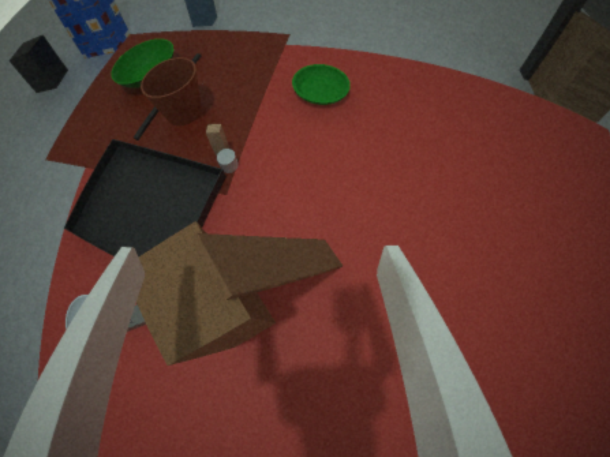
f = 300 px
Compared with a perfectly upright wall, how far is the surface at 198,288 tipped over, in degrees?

90 degrees

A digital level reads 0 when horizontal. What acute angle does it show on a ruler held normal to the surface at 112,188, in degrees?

90 degrees

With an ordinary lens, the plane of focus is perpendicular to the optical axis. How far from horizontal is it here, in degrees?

19 degrees

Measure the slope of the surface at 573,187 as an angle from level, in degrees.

0 degrees

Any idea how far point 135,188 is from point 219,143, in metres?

0.15 m

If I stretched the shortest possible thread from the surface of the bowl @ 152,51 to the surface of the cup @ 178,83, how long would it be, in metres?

0.05 m

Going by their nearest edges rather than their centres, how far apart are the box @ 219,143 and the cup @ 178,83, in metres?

0.06 m

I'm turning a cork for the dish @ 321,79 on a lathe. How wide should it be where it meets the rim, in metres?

0.08 m

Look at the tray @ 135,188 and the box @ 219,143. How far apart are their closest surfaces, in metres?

0.03 m

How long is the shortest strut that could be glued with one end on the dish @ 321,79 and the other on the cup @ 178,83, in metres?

0.15 m

